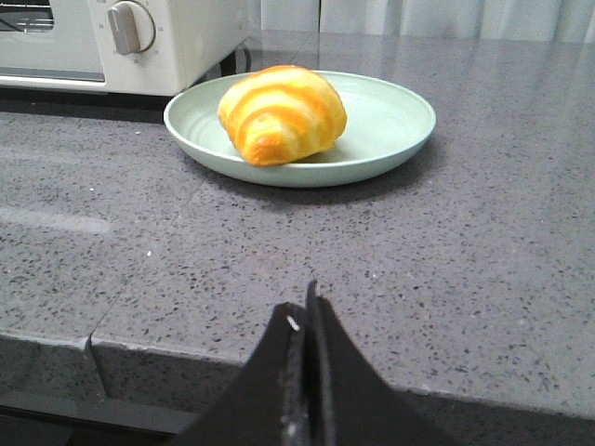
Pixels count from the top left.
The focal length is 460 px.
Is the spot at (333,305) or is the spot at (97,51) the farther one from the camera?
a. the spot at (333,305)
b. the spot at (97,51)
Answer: b. the spot at (97,51)
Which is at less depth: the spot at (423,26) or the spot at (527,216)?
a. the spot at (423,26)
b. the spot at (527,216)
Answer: b. the spot at (527,216)
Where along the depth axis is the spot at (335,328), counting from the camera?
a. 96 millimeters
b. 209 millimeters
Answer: a. 96 millimeters
